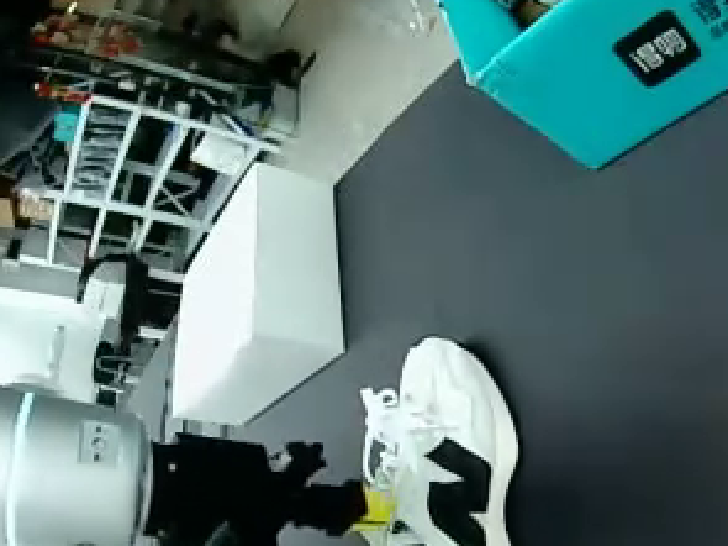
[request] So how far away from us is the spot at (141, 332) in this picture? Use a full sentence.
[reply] Measured from the camera, the spot at (141, 332) is 12.3 ft away.
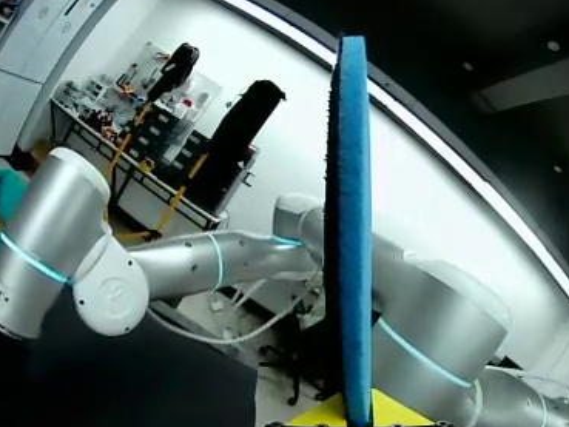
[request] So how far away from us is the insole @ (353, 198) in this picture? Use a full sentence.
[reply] Measured from the camera, the insole @ (353, 198) is 0.2 ft away.
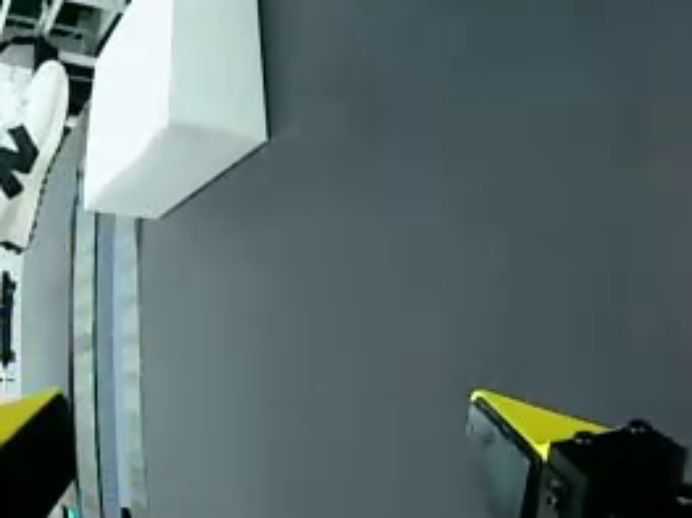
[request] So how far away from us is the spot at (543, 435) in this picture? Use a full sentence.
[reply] Measured from the camera, the spot at (543, 435) is 0.3 ft away.
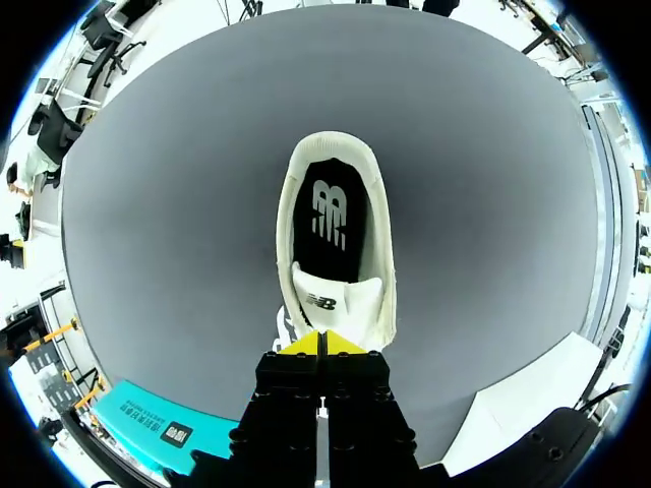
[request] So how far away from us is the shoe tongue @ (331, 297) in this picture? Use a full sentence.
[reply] Measured from the camera, the shoe tongue @ (331, 297) is 0.4 ft away.
